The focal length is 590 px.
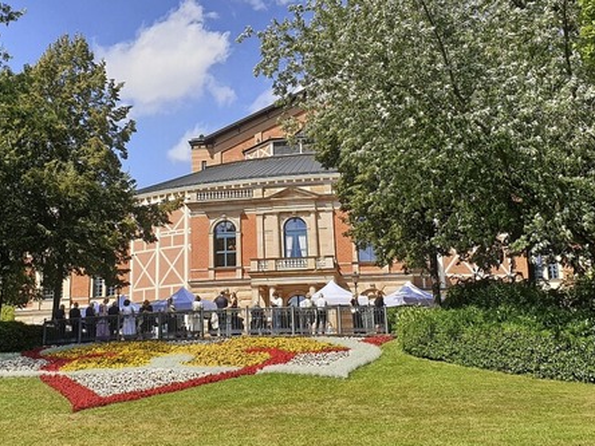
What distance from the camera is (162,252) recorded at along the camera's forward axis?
148 ft

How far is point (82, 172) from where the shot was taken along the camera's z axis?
916 inches

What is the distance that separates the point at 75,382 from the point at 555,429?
980 centimetres

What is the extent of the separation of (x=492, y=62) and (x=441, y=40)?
4.12ft

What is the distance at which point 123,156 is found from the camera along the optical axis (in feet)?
84.4

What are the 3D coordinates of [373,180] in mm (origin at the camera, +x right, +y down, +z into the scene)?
(2689, -1521, 21003)

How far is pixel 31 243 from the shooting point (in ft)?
71.3

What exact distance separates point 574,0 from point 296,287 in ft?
89.8

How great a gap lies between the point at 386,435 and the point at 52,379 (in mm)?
8642

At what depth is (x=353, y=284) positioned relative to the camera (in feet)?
132

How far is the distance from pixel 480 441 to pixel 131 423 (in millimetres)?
5262

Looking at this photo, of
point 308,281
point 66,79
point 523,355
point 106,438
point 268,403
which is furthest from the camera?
point 308,281

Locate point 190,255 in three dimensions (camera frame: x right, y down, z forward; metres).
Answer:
(-7.63, 2.31, 42.95)

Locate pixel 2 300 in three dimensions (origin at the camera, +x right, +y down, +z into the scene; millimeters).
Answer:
(-12413, 3268, 25408)

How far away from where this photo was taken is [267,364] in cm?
1403

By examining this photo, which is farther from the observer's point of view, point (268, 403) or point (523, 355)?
point (523, 355)

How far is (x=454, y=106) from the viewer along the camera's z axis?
12.9 metres

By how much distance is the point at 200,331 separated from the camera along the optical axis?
71.6 feet

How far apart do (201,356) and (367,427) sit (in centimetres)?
823

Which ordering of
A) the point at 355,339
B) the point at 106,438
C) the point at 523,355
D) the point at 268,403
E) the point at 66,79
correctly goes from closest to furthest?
the point at 106,438, the point at 268,403, the point at 523,355, the point at 355,339, the point at 66,79

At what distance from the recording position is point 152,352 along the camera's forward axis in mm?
17472

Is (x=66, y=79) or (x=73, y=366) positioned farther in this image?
(x=66, y=79)

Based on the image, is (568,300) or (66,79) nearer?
(568,300)
